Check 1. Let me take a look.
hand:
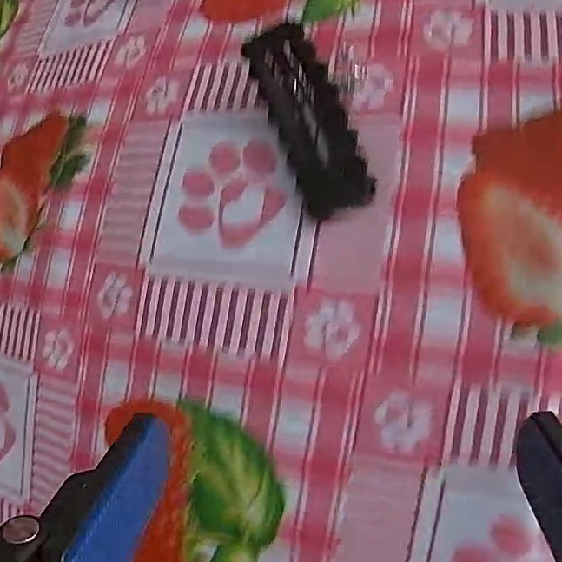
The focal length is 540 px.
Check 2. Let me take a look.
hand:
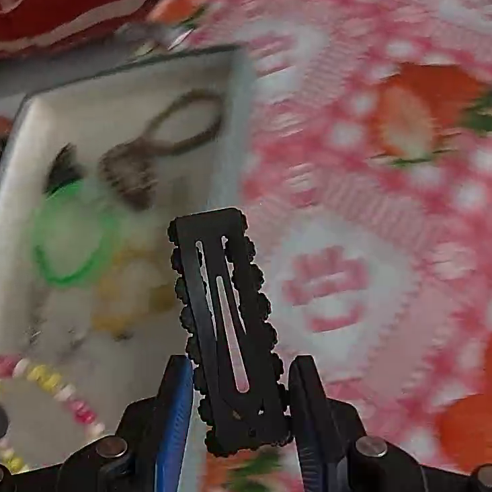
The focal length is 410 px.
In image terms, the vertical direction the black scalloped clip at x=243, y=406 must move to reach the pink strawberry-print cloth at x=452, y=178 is up.
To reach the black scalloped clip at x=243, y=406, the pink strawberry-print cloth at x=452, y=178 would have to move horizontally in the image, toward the left.
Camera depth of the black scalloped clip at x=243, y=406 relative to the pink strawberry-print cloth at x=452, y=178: closer.
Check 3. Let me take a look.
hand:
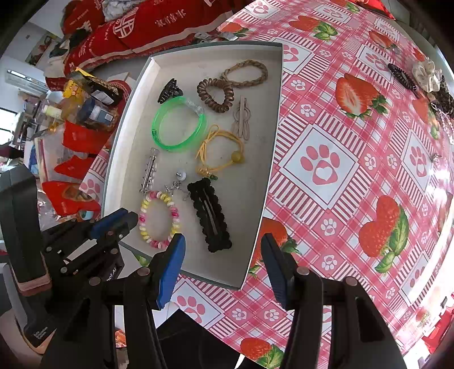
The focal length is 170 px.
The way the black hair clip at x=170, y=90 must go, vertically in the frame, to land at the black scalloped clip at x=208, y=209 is down.
